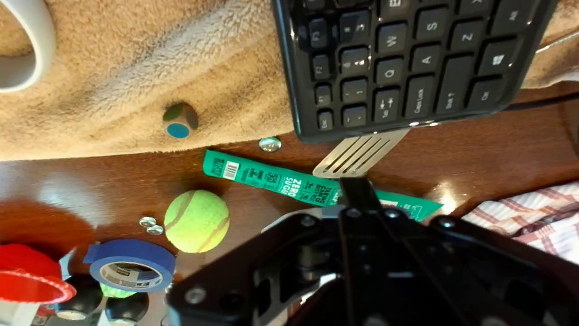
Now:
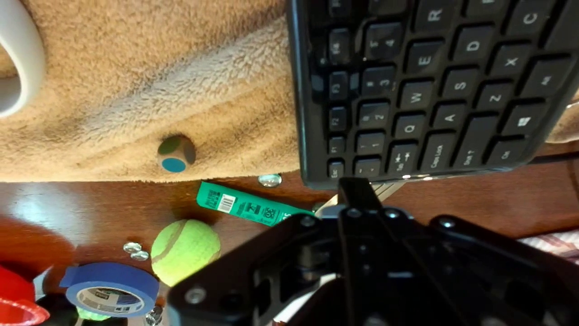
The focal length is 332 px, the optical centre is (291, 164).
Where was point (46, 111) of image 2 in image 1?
[59, 86]
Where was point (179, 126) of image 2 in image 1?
[180, 93]
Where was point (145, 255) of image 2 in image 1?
[160, 229]
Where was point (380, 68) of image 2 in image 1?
[355, 13]
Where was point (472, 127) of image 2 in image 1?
[448, 68]
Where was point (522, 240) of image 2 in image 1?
[520, 197]
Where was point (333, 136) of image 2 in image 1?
[319, 86]
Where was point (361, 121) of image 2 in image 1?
[343, 67]
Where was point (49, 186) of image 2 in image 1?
[67, 163]
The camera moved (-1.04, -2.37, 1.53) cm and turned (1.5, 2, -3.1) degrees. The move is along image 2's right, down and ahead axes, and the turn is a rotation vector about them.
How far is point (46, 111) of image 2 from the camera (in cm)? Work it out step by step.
Same point in image 1: (59, 86)
Lens distortion: small
Corrected for the turn = (59, 86) rotated by (-1.5, -2, 3.1) degrees = (47, 80)
Parallax in y = 80 − 111 = -31 px
Pixels from centre = 80 − 164 = -84 px
Depth = (focal length × move down − pixels from centre × move ahead) / parallax = (332 × (-2.37) − (-84) × 1.53) / (-31) = (-786.84 − (-128.52)) / (-31) = -658.32 / (-31) = 21.2 cm
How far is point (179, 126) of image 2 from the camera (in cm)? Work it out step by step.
Same point in image 1: (180, 93)
Lens distortion: small
Corrected for the turn = (180, 93) rotated by (-1.5, -2, 3.1) degrees = (171, 95)
Parallax in y = 95 − 126 = -31 px
Pixels from centre = 95 − 164 = -69 px
Depth = (focal length × move down − pixels from centre × move ahead) / parallax = (332 × (-2.37) − (-69) × 1.53) / (-31) = (-786.84 − (-105.57)) / (-31) = -681.27 / (-31) = 22.0 cm
